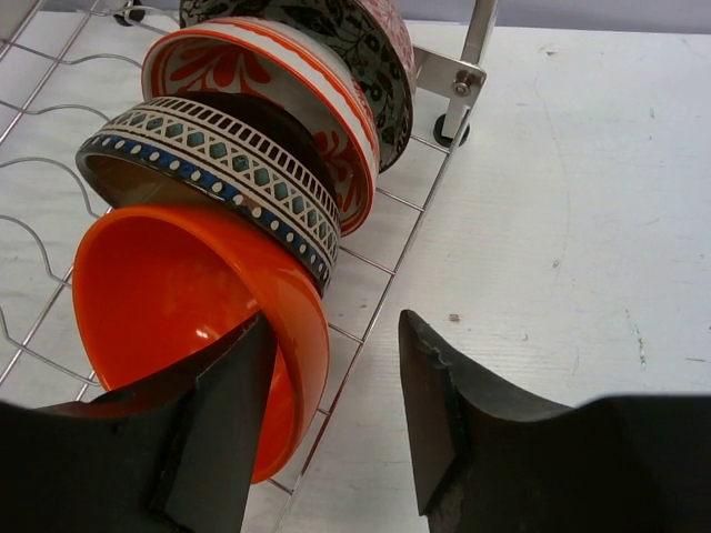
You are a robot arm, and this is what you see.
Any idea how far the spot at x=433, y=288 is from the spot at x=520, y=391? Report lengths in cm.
18.9
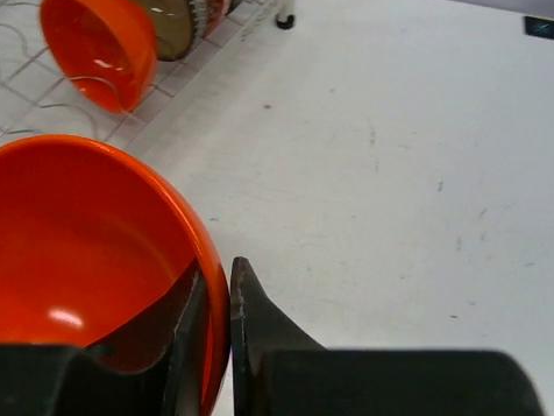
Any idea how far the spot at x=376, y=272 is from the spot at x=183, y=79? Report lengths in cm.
27.8
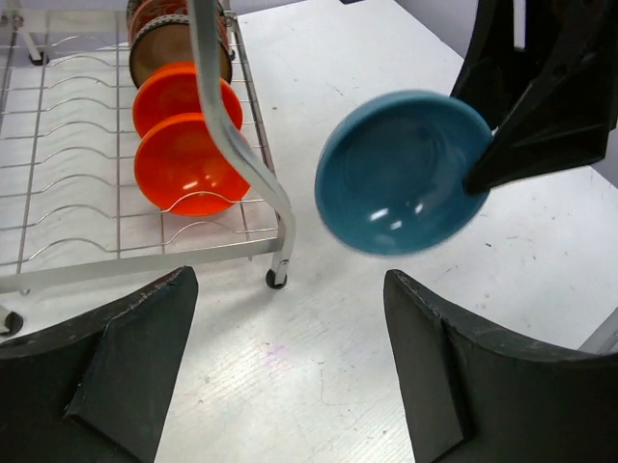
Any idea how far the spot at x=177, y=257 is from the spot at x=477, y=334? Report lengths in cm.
30.0
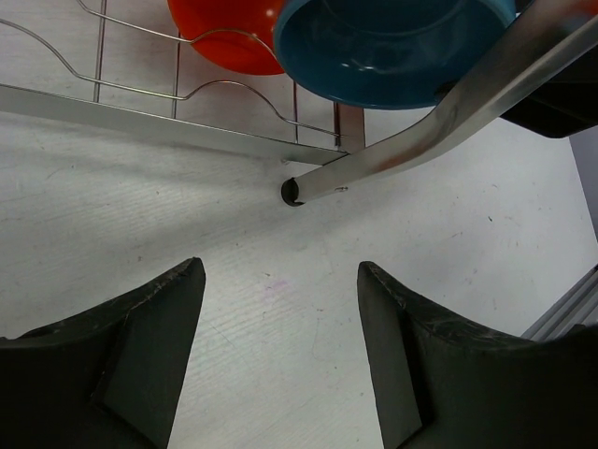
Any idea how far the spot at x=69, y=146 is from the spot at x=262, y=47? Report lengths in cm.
13.8
